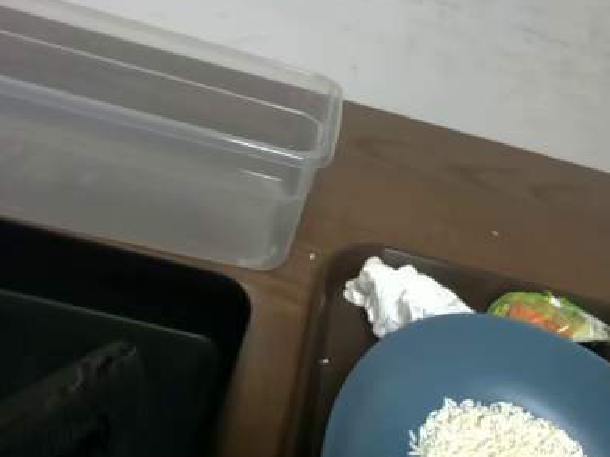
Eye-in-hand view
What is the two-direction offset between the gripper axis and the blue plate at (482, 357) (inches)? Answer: Move the gripper 2.3 in to the right and 5.3 in down.
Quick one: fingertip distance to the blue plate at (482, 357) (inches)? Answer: That's about 7.9 in.
